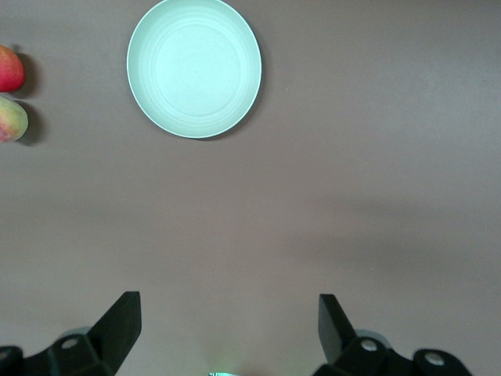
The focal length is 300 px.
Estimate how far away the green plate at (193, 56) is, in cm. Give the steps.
Real span ≈ 22.7 cm
Opposite edges: (127, 68), (261, 68)
Apparent span = 261 − 127 = 134 px
Distance from the camera = focal length × real span ÷ apparent span = 300 × 22.7 ÷ 134 = 50.8 cm
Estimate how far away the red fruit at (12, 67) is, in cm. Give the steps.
Real span ≈ 6.3 cm
Opposite edges: (12, 51), (12, 90)
Apparent span = 90 − 51 = 39 px
Distance from the camera = focal length × real span ÷ apparent span = 300 × 6.3 ÷ 39 = 48.5 cm
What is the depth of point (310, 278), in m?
0.60
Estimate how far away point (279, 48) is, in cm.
51.0
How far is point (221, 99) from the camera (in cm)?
53.0
